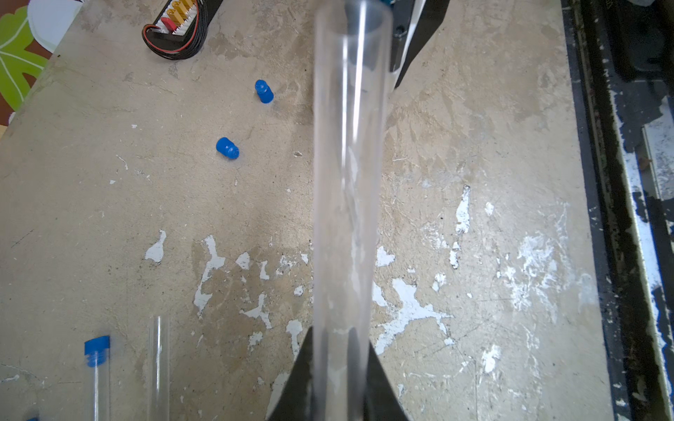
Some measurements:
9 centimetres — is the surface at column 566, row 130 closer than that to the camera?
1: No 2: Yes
1
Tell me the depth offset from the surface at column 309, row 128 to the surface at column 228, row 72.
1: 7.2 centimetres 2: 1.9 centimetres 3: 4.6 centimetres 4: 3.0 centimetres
3
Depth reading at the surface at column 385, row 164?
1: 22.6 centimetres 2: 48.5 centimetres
1
